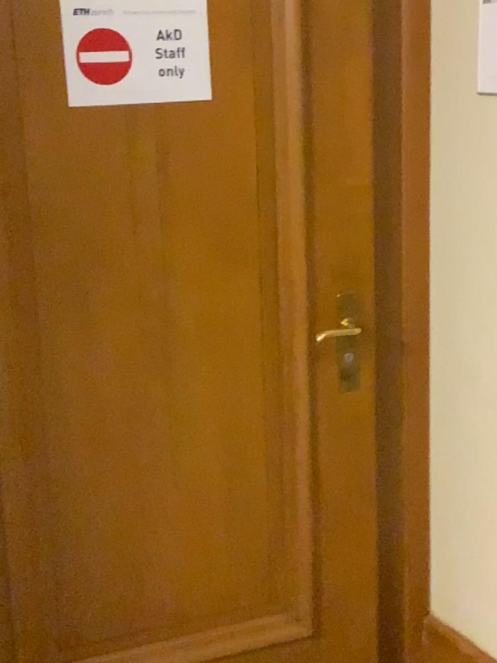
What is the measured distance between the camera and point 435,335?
8.23 ft

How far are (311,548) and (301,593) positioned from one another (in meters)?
0.12

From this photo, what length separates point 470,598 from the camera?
2.56m

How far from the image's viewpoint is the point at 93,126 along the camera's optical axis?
2.13 metres

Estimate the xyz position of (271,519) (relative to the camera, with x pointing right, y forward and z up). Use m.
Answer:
(0.06, 2.49, -0.44)

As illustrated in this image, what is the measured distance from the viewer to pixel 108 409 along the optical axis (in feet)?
7.52

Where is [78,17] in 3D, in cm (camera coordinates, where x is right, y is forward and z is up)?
(-34, 206, 62)

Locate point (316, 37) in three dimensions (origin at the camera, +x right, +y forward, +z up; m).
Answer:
(0.15, 2.24, 0.64)

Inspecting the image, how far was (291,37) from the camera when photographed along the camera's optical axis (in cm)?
220

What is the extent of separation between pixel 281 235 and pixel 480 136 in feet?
1.60

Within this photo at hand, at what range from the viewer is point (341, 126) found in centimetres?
232

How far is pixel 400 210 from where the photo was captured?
2.41 m

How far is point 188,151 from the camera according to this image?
87.0 inches

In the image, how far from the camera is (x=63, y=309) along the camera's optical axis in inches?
86.9
